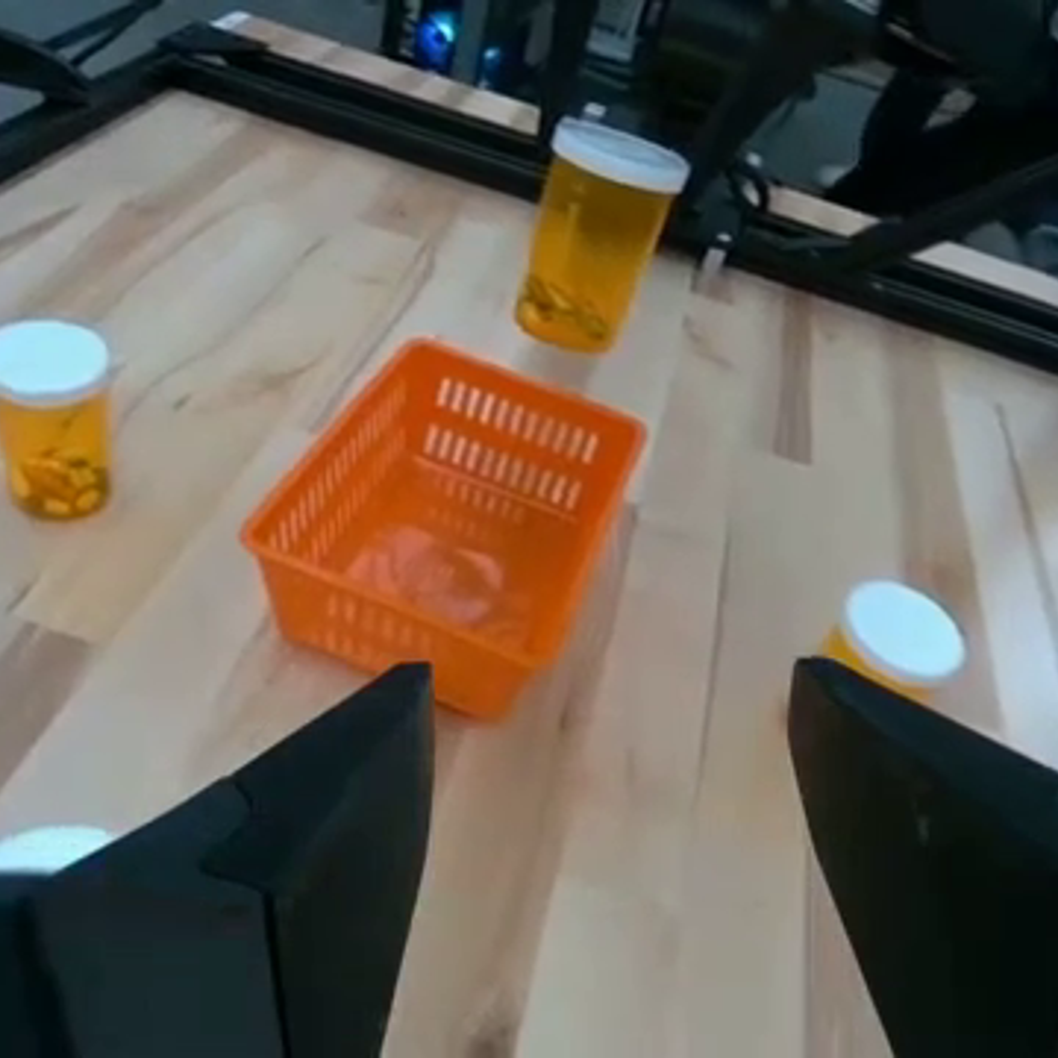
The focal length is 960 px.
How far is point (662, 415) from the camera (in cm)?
53.0
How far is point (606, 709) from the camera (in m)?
0.372
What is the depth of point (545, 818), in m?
0.331
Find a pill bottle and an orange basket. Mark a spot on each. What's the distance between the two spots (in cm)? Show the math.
Pill bottle: at (42, 357), depth ≈ 34.4 cm
Orange basket: at (427, 530), depth ≈ 42.0 cm
Offset across the image ≈ 14.6 cm
Depth offset = 42.0 - 34.4 = 7.6 cm
Straight-line distance = sqrt(offset across the image^2 + depth offset^2) = sqrt(14.6^2 + 7.6^2) = 16.5 cm
